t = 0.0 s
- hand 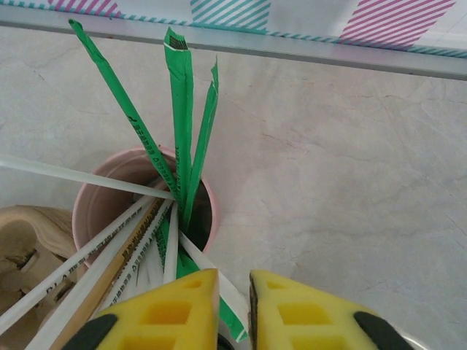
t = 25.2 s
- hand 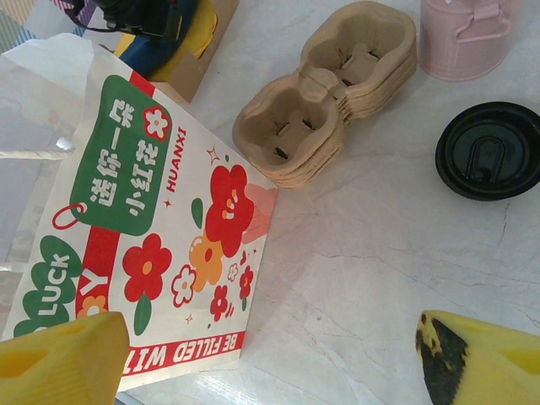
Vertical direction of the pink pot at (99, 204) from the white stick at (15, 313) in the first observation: up
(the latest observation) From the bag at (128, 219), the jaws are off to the right as seen in the photo.
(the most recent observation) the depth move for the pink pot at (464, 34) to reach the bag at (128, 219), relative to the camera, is closer
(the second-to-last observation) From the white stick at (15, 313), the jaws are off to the right as seen in the photo.
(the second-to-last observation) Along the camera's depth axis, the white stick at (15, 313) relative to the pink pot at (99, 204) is closer.
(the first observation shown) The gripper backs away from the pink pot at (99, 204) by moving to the right.
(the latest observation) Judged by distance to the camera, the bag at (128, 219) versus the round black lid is closer.
